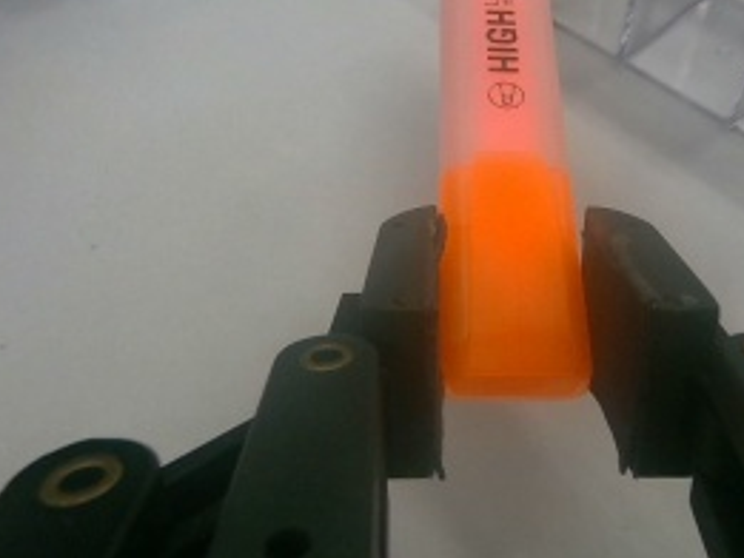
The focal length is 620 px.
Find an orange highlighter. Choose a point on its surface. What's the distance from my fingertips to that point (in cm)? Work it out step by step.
Where the fingertips would meet: at (515, 300), depth: about 11.2 cm
Orange highlighter: at (511, 297), depth: about 9.6 cm
Ahead = object depth - fingertip depth = 9.6 - 11.2 = -1.6 cm
Right of the fingertips: about -0.2 cm
Down from the fingertips: about -0.1 cm
Straight-line distance = sqrt(ahead^2 + right^2 + down^2) = sqrt((-1.6)^2 + (-0.2)^2 + (-0.1)^2) = 1.6 cm
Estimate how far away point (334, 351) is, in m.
0.075
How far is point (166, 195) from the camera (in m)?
0.176
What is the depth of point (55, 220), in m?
0.172
